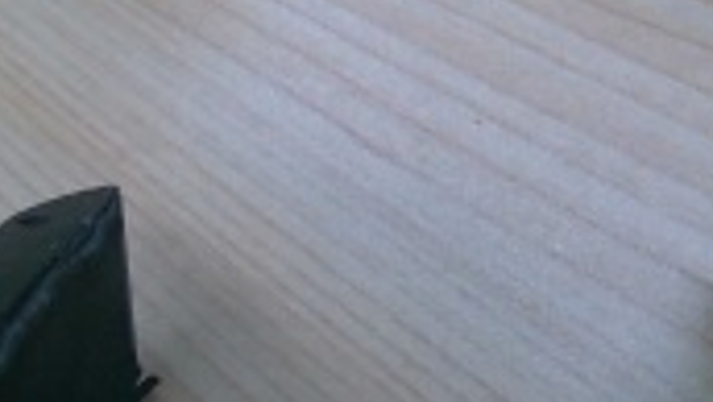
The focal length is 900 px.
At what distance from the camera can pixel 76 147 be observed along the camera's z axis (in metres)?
0.12

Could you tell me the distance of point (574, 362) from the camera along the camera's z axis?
0.10 meters

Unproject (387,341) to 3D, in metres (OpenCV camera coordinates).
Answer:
(0.004, 0.016, 0.104)

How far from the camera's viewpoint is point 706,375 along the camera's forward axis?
0.10 m

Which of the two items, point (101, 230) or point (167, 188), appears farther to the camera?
point (167, 188)

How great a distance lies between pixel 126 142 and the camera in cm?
11.7

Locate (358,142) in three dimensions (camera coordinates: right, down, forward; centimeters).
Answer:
(0.0, -0.8, 11.6)

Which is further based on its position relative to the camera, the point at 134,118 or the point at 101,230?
the point at 134,118

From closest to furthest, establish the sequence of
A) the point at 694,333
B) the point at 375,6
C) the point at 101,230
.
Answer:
the point at 101,230
the point at 694,333
the point at 375,6

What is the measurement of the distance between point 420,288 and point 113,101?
0.157 feet

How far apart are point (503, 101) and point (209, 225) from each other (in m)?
0.04

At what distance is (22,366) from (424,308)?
51mm

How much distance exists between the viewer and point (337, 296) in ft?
0.35

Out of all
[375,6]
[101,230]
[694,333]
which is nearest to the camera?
[101,230]

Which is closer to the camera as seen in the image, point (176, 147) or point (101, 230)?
point (101, 230)

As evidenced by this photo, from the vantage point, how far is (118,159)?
0.381 feet

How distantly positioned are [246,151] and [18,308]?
51mm

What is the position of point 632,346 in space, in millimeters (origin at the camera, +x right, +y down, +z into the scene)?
(32, 17, 104)

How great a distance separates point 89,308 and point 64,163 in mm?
42

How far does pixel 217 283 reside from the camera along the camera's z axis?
108mm

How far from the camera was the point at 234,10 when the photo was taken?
4.97 inches

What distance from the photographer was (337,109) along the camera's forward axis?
119 mm

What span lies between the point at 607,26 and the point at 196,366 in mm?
71
